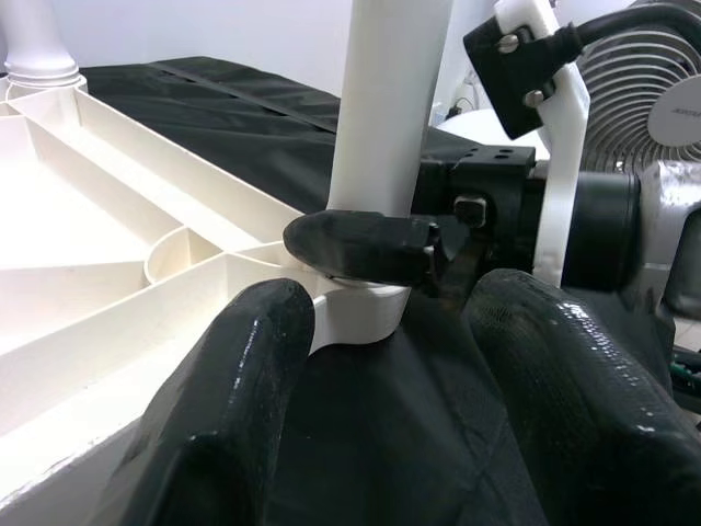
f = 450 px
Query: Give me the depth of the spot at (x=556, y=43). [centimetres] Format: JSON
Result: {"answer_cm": 12.6}
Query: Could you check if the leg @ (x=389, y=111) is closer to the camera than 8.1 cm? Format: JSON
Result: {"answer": false}
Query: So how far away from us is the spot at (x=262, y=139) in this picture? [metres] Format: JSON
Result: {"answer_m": 0.385}
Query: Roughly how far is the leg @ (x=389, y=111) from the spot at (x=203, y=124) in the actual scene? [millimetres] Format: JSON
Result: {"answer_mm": 308}
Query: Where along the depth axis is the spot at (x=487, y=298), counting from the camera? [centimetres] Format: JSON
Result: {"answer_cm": 8.5}
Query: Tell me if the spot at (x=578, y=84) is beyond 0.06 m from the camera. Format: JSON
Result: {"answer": true}
